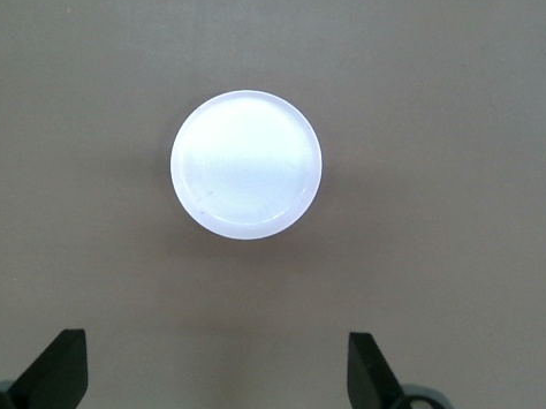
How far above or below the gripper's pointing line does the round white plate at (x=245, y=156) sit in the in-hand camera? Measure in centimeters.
up: 4.4
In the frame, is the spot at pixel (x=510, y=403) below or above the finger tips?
below
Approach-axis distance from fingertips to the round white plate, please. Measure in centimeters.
40.1
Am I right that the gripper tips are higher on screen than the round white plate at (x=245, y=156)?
no
